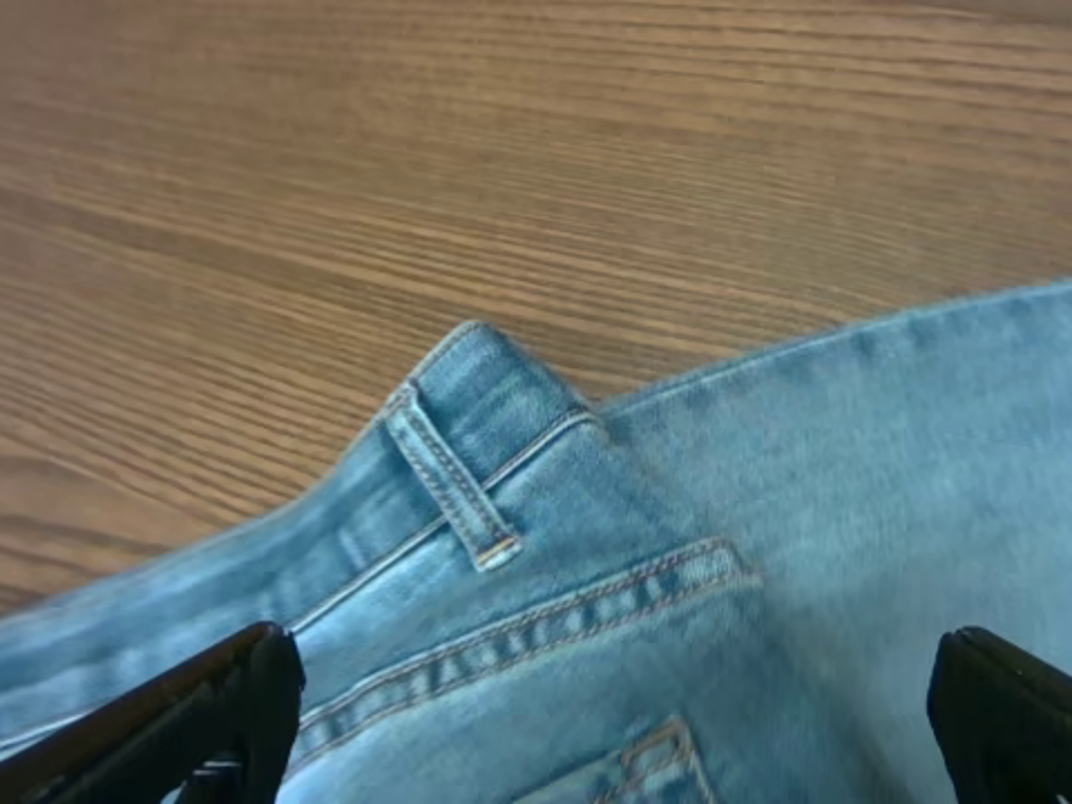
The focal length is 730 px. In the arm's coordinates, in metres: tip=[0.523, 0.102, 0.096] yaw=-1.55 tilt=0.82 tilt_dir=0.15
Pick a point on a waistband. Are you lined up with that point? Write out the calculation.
Waistband: at (32, 668)
Where the gripper would land if it went straight down: (666, 679)
Error right in the image ~ -0.180 m
Error up in the image ~ 0.001 m
Image right, in the arm's axes = (cos(yaw), sin(yaw)) = (cos(-1.55), sin(-1.55)) = (0.021, -1.000)
Image up, in the arm's axes = (-sin(yaw), cos(yaw)) = (1.000, 0.021)
Move = error right * image right + error up * image up = -0.180 * (0.021, -1.000) + 0.001 * (1.000, 0.021) = (-0.003, 0.180) m
Goal = tip + move = (0.523, 0.102) + (-0.003, 0.180) = (0.520, 0.282) m
Distance to move = sqrt((-0.003)**2 + 0.180**2) = 0.180 m
Lined up (within 0.02 m)? 0.180 >= 0.02, so no
